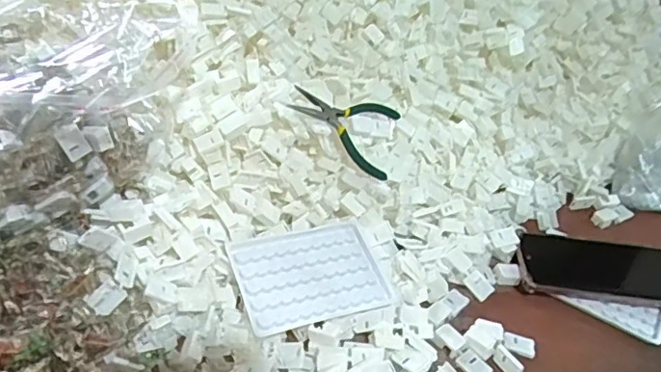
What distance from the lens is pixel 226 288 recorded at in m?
0.486

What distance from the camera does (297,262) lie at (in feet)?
1.608

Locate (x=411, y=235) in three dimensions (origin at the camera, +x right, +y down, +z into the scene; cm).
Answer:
(8.4, 5.1, 57.1)

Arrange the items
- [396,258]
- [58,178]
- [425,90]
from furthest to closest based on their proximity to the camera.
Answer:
[425,90], [396,258], [58,178]

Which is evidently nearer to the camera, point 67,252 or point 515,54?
point 67,252

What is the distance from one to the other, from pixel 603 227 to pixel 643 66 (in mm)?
309

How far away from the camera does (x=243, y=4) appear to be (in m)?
0.638

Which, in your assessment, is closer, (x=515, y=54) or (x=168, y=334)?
(x=168, y=334)

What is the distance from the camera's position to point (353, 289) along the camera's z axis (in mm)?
485

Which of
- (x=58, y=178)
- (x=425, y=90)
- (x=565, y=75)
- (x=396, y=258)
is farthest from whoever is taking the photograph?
(x=565, y=75)

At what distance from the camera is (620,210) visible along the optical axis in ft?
2.153

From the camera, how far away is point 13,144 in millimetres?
422

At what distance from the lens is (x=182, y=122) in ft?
1.771

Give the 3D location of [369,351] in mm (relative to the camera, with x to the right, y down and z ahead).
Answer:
(32, 137, 457)

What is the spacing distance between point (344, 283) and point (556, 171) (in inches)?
13.19

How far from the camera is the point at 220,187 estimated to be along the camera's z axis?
0.529 metres

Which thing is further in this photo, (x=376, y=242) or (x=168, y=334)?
(x=376, y=242)

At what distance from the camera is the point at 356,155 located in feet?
1.847

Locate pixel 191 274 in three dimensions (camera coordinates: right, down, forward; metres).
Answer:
(-0.119, 0.076, 0.473)

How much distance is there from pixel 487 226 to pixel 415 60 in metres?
0.230

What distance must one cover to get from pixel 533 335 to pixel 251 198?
29.3 cm

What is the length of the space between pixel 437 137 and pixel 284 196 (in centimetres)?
19.5

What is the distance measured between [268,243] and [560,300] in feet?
0.953
